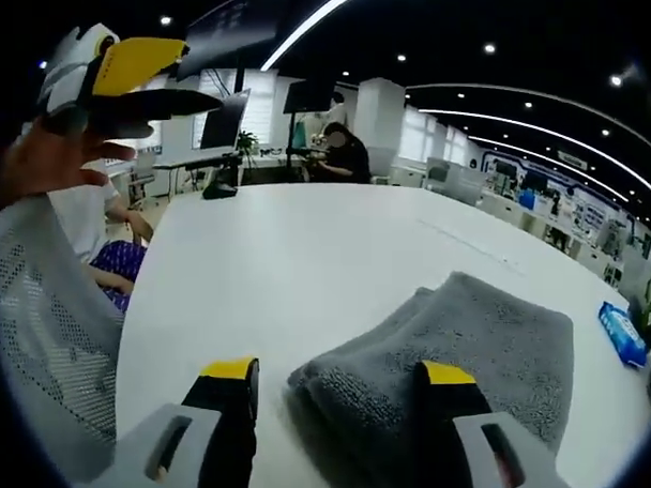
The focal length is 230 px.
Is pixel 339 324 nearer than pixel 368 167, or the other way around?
pixel 339 324

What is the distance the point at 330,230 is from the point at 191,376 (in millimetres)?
317

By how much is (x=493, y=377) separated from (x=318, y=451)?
4.34 inches

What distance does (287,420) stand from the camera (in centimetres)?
10.1

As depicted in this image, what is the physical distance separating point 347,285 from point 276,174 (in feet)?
6.788

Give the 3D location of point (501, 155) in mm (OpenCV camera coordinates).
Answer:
(4949, -2630, 4629)

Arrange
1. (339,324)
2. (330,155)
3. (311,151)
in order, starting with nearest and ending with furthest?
(339,324) < (311,151) < (330,155)

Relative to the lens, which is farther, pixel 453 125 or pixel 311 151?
pixel 453 125

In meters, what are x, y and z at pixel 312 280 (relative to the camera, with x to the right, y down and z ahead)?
(-0.015, 0.040, 0.243)

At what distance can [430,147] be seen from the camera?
5.276 m

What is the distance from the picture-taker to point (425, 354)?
115 mm

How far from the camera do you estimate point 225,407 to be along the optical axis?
60 millimetres

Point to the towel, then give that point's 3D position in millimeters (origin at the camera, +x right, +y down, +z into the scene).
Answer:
(484, 347), at (105, 67, 110)

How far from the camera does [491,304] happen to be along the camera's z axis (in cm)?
13.7

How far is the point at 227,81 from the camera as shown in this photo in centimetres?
307.3

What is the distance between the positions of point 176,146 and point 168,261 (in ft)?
13.260

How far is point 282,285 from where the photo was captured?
0.755 feet

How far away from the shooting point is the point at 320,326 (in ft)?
0.591

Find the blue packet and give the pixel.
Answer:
(623, 334)
